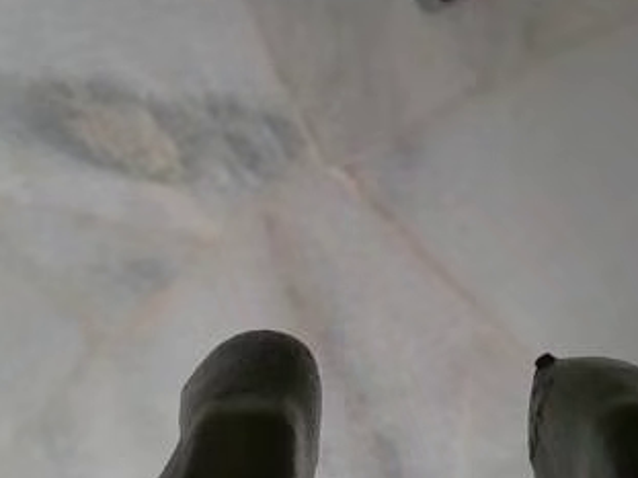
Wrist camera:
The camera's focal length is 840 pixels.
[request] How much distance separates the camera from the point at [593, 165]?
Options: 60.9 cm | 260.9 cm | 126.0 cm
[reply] 60.9 cm
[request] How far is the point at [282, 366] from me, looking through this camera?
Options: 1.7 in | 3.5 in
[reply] 3.5 in
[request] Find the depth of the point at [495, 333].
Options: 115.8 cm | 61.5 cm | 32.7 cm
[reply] 61.5 cm
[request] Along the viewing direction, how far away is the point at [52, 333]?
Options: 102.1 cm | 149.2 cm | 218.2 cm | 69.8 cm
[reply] 69.8 cm
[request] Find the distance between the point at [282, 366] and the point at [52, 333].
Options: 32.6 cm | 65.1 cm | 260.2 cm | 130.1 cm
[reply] 65.1 cm
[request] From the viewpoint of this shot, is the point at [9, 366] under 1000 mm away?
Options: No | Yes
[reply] Yes
